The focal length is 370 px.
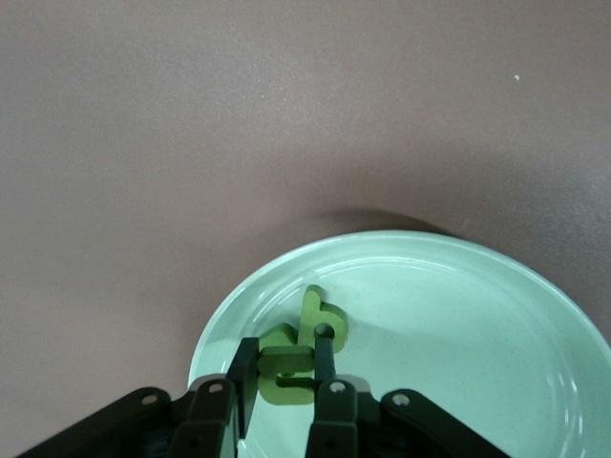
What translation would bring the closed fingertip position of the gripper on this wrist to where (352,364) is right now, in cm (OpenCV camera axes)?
(3.3, 0.6, 2.7)

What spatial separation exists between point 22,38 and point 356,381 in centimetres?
22.9

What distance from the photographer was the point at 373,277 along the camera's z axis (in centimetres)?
17.7

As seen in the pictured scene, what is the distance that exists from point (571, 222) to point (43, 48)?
0.267 metres

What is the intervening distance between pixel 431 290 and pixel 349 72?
107mm

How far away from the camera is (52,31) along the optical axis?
182 millimetres

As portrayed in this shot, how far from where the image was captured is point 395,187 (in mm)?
172

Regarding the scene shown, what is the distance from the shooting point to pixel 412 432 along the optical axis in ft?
0.322

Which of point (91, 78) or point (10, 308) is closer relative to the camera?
point (91, 78)

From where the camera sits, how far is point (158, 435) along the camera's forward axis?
0.106 meters

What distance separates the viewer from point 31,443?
0.246m

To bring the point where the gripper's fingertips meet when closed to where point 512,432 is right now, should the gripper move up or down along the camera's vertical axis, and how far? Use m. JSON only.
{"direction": "down", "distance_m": 0.038}

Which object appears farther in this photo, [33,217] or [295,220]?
[33,217]

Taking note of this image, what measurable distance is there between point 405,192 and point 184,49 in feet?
0.407

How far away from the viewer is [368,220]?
0.178 metres

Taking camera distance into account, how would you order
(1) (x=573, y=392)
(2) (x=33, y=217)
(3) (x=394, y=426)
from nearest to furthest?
(3) (x=394, y=426) → (1) (x=573, y=392) → (2) (x=33, y=217)

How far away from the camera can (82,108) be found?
189 millimetres

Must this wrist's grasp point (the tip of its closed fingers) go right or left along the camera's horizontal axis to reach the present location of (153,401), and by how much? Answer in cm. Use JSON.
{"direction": "left", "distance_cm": 3.5}

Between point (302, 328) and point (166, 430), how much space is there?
82 millimetres

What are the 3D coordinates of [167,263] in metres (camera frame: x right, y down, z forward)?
(-0.076, 0.017, 0.200)

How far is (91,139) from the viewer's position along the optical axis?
0.192 m

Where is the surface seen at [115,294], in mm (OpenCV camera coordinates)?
(-111, 35, 210)

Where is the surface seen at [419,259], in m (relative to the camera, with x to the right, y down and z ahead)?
(0.050, 0.012, 0.166)

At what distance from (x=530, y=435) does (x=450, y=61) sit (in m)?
0.182

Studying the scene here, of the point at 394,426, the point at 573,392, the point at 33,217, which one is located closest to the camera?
the point at 394,426

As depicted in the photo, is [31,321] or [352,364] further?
[31,321]

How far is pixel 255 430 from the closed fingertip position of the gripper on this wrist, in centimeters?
6.6
